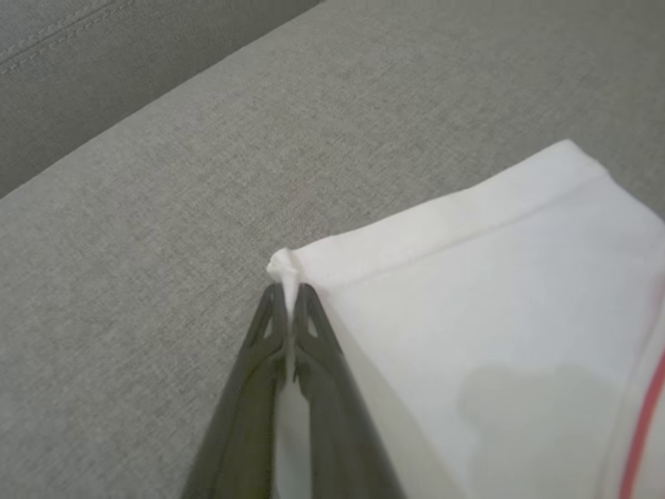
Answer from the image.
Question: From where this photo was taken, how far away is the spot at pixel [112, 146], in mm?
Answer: Approximately 131 mm

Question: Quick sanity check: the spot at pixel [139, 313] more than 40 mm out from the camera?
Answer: Yes

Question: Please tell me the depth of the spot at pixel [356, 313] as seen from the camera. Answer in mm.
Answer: Approximately 103 mm

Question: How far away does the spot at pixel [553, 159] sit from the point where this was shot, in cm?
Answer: Approximately 13.4 cm

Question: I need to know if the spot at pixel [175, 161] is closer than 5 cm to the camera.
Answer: No

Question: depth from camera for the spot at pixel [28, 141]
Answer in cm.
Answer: Approximately 19.6 cm

